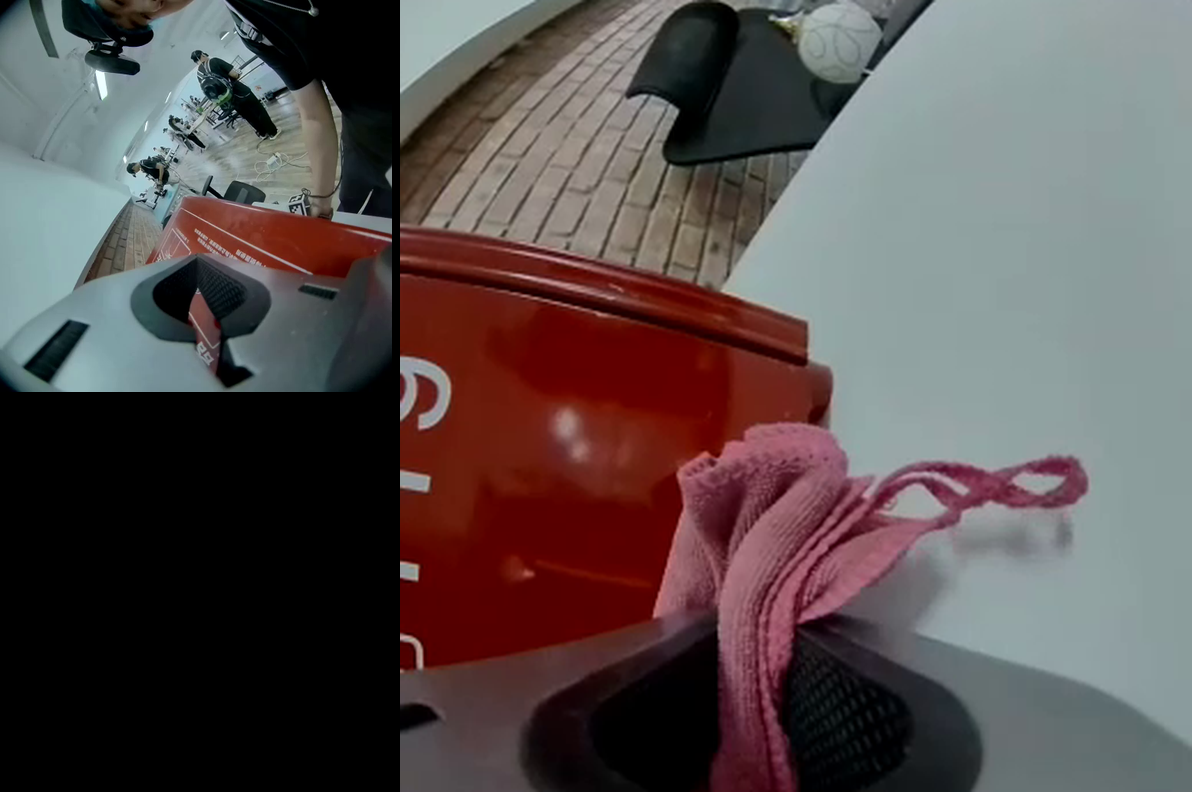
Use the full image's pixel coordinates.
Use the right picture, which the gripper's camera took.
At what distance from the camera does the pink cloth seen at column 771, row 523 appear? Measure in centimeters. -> I'd say 9.5 cm.
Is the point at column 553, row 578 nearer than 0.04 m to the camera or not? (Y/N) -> N
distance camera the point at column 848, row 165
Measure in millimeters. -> Estimated at 219 mm.
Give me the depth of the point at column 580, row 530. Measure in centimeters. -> The point at column 580, row 530 sits about 9.2 cm away.
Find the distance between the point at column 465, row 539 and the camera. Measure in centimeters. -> About 7.2 cm.
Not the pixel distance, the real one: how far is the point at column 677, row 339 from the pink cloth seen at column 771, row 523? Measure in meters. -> They're about 0.079 m apart.
